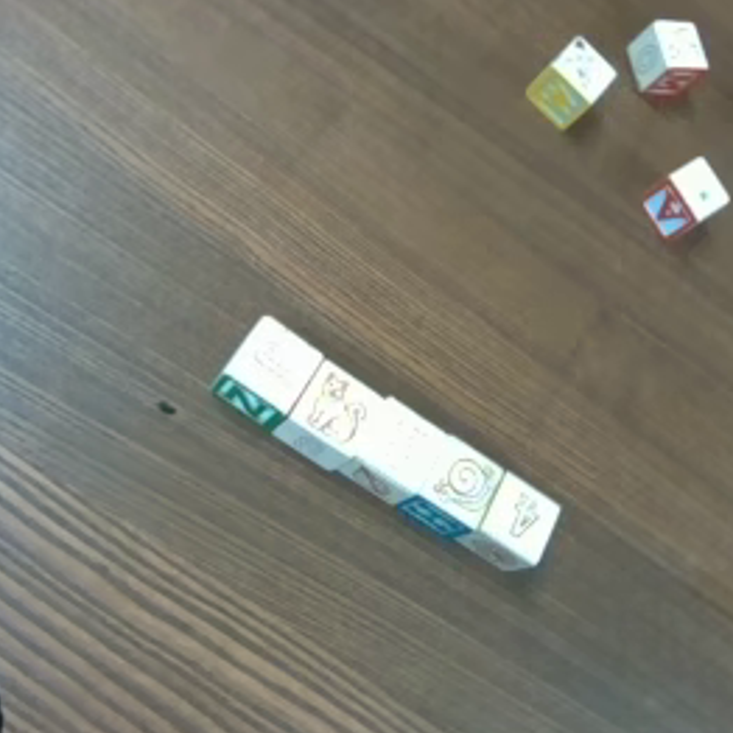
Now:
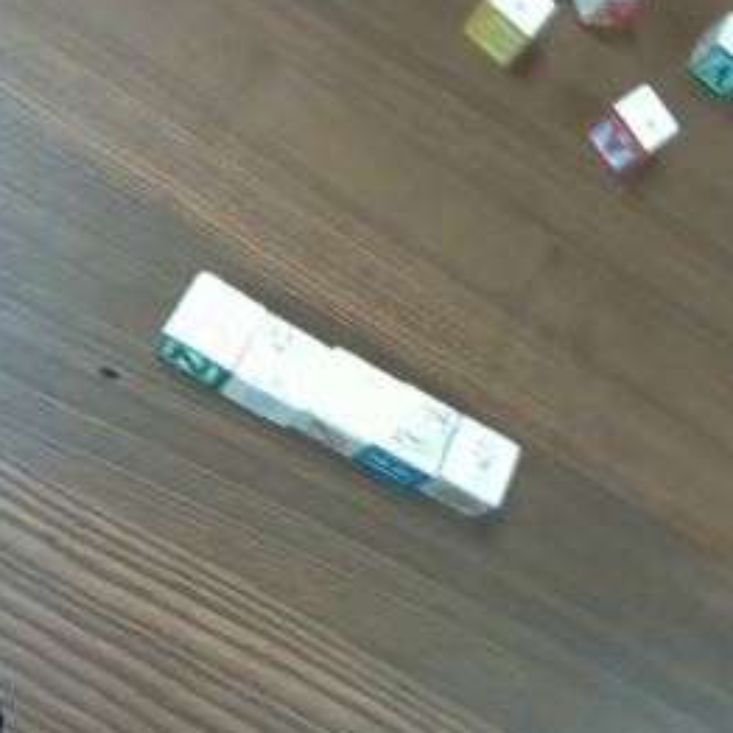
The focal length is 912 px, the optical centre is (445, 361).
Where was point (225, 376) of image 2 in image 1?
[279, 418]
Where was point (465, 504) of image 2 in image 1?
[503, 560]
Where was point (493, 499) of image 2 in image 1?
[531, 556]
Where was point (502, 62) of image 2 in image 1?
[560, 126]
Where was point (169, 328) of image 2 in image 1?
[228, 369]
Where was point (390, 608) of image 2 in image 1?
[423, 659]
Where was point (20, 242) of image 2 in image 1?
[91, 274]
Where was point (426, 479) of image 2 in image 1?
[466, 532]
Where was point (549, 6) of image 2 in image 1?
[611, 76]
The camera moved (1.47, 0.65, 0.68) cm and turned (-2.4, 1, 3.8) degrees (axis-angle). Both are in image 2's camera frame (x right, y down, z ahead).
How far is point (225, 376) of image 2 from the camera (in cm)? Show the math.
In image 1: (279, 418)
Lens distortion: small
Corrected for the turn = (279, 418) rotated by (2.4, -1, -3.8) degrees = (266, 391)
Disparity in x = 266 - 225 = 41 px
Pixels from centre = 266 - 445 = -179 px
Depth = (focal length * move right - pixels from centre * move ahead) / disparity = (912 * 1.47 - (-179) * 0.68) / 41 = (1340.64 - (-121.72)) / 41 = 1462.36 / 41 = 35.7 cm
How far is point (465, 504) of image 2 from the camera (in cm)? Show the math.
In image 1: (503, 560)
Lens distortion: small
Corrected for the turn = (503, 560) rotated by (2.4, -1, -3.8) degrees = (498, 516)
Disparity in x = 498 - 465 = 33 px
Pixels from centre = 498 - 445 = 53 px
Depth = (focal length * move right - pixels from centre * move ahead) / disparity = (912 * 1.47 - 53 * 0.68) / 33 = (1340.64 - 36.04) / 33 = 1304.6 / 33 = 39.5 cm
